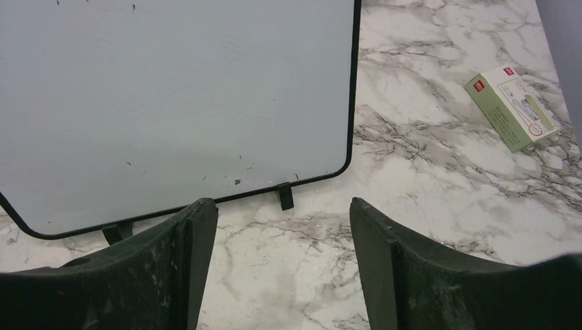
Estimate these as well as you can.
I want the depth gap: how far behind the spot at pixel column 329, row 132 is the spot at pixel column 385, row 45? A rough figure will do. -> Roughly 15 cm.
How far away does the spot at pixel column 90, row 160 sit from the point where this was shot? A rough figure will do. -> Close to 23 cm.
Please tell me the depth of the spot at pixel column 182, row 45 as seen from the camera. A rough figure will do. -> Approximately 21 cm.
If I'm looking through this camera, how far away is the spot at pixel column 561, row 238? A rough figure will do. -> Estimated at 35 cm.
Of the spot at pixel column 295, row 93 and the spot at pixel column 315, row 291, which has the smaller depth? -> The spot at pixel column 295, row 93 is closer.
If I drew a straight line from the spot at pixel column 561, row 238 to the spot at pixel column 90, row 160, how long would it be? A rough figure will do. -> 50 cm
